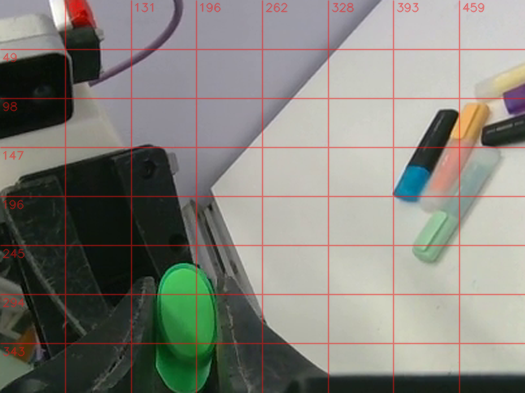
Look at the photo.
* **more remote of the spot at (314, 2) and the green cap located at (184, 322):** the spot at (314, 2)
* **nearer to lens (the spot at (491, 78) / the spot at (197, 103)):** the spot at (491, 78)
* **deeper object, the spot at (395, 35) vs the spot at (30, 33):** the spot at (395, 35)
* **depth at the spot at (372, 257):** 21 in
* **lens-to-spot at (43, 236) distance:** 7 in
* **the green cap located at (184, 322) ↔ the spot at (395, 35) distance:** 25 in
